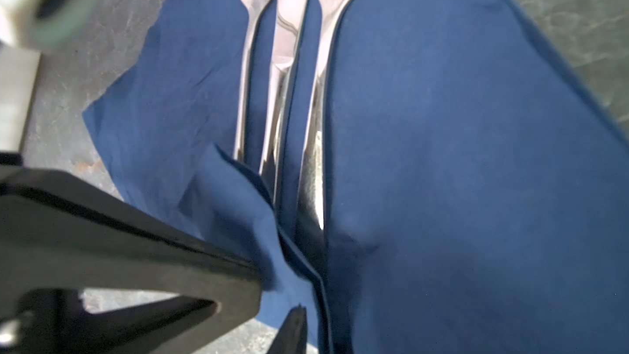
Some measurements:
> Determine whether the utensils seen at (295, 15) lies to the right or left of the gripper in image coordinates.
Left.
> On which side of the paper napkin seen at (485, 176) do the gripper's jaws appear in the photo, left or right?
Left.
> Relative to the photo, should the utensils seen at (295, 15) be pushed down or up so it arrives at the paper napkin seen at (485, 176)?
Down.
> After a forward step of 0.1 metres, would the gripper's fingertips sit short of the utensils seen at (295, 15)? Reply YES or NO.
NO.
